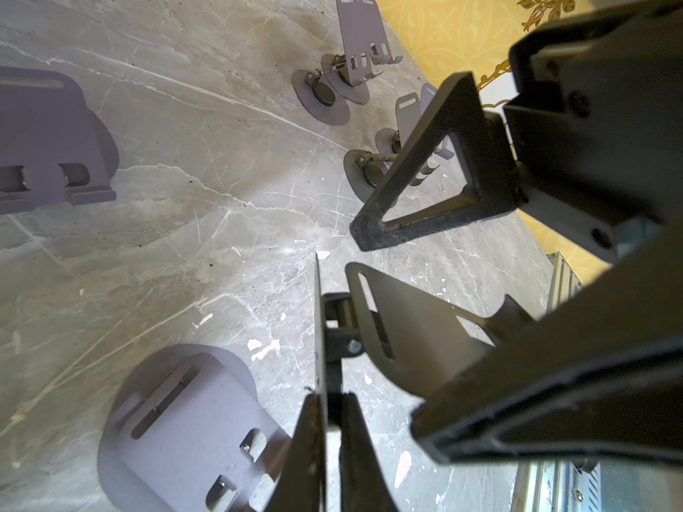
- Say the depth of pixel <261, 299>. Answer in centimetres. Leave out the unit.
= 22.2
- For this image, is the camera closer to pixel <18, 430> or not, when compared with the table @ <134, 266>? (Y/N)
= Y
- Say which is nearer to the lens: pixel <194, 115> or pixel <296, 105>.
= pixel <194, 115>
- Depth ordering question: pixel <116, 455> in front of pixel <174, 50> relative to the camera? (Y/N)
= Y
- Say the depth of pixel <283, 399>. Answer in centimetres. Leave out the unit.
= 20.5
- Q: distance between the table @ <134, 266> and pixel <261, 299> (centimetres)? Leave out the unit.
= 8.8
